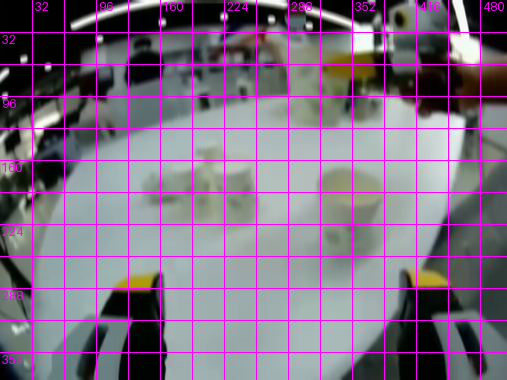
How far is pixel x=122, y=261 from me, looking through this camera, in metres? 0.247
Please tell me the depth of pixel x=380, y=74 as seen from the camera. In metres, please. 0.143
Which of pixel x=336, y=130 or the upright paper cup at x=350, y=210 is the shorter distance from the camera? upright paper cup at x=350, y=210
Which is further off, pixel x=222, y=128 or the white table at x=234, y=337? pixel x=222, y=128
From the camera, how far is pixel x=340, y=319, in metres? 0.159
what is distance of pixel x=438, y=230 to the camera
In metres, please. 0.217
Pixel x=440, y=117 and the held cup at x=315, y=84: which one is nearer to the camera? held cup at x=315, y=84
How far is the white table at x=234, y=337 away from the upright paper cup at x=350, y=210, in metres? 0.162
